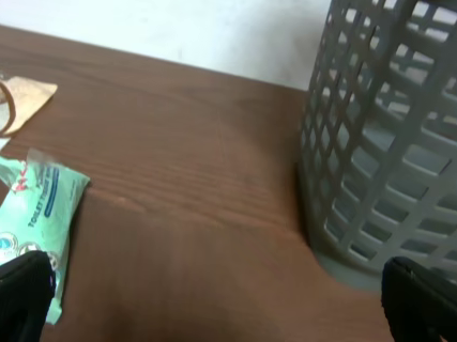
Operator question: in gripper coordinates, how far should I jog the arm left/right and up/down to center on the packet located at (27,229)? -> 12.2 cm to the left, 7.1 cm down
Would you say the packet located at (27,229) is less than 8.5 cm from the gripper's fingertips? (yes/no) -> No
